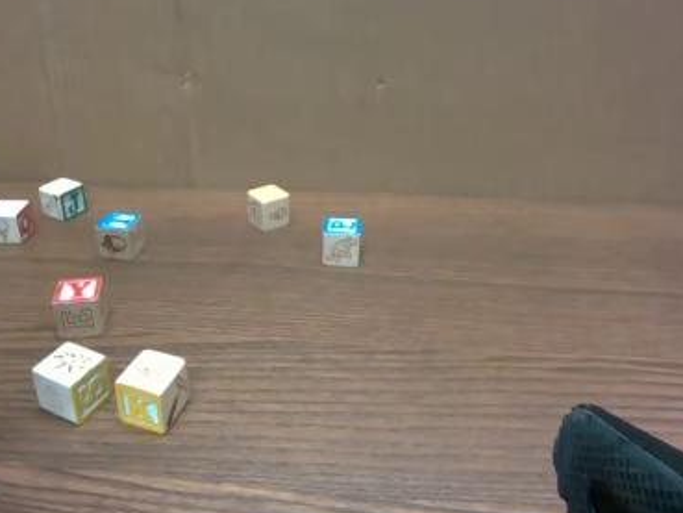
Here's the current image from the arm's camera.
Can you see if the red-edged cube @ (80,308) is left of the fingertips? yep
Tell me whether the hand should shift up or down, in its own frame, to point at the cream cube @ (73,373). Down.
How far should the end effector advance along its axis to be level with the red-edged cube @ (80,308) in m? 0.268 meters forward.
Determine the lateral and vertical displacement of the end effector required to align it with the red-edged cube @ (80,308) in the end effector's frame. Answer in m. 0.130 meters left; 0.155 meters down.
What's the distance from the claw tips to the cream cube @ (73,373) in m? Roughly 0.270 meters.
